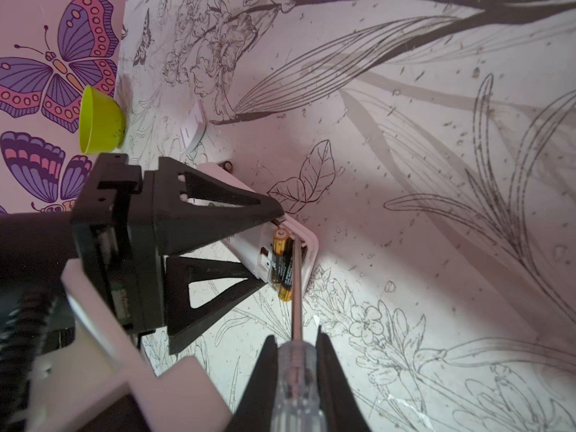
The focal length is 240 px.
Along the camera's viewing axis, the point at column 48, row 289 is 4.3 inches out.
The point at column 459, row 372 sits 4.5 inches from the camera.
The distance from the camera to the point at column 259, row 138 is 8.2 inches.
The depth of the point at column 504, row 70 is 4.0 inches.
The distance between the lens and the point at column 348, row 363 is 6.0 inches.
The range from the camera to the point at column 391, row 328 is 5.3 inches.
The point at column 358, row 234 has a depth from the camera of 5.8 inches.
